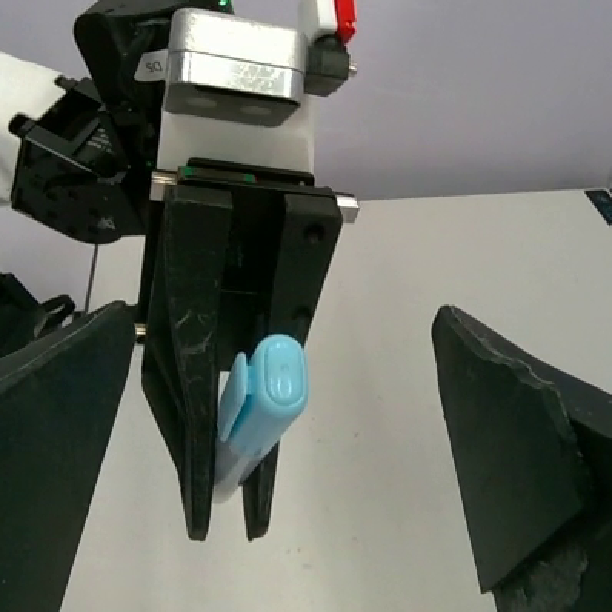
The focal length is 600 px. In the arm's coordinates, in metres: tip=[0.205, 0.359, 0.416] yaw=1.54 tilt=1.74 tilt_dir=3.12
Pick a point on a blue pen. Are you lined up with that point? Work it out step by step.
Blue pen: pixel (265, 397)
Where the gripper would land, going straight down: (280, 357)
Offset right in the picture ~ -0.004 m
Offset up in the picture ~ -0.010 m
Picture right, in the arm's axes = (cos(yaw), sin(yaw)) = (cos(1.54), sin(1.54)) = (0.031, 1.000)
Picture up, in the arm's axes = (-sin(yaw), cos(yaw)) = (-1.000, 0.031)
Move = offset right * picture right + offset up * picture up = -0.004 * (0.031, 1.000) + (-0.010) * (-1.000, 0.031) = (0.010, -0.004) m
Target = tip + move = (0.205, 0.359) + (0.010, -0.004) = (0.215, 0.355) m
Distance to move = sqrt(0.010**2 + (-0.004)**2) = 0.011 m
Lined up (within 0.02 m)? 0.011 < 0.02, so yes
